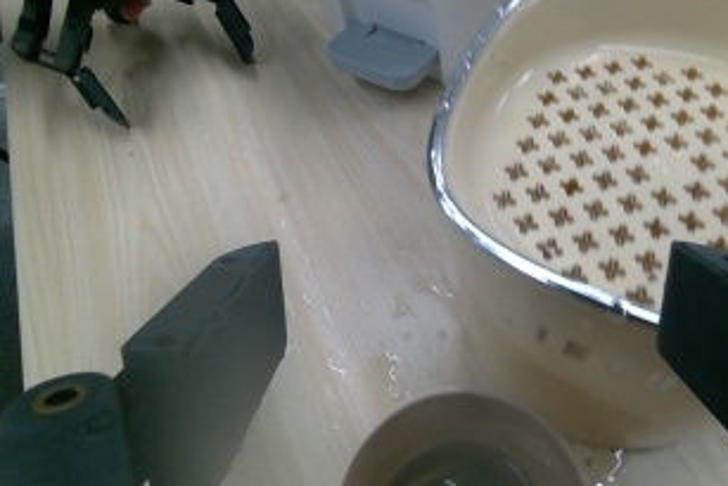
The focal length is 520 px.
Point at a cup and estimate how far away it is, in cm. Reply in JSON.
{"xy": [456, 477], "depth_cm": 18.4}
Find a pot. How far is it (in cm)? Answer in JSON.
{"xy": [684, 157], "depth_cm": 17.1}
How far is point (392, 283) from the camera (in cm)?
26.8
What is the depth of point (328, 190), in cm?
30.5
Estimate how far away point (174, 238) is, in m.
0.293
